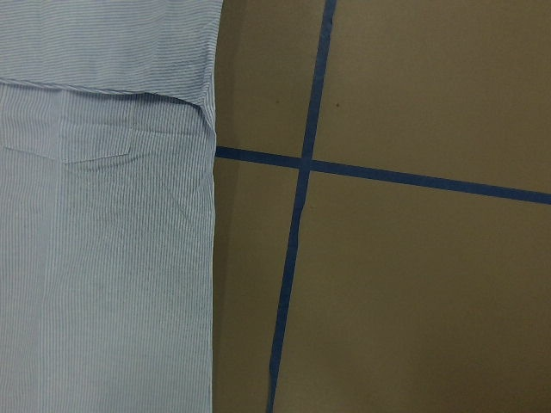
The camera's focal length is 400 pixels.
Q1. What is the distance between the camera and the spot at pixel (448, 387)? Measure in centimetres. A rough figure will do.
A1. 38 centimetres

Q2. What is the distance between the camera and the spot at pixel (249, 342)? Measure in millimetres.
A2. 370 millimetres

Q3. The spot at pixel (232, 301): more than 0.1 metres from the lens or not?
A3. Yes

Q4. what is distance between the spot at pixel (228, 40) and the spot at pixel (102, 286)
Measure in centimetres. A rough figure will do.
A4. 25 centimetres

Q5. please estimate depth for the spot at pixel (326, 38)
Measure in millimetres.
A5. 356 millimetres

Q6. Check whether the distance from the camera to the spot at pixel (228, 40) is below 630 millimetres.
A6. Yes

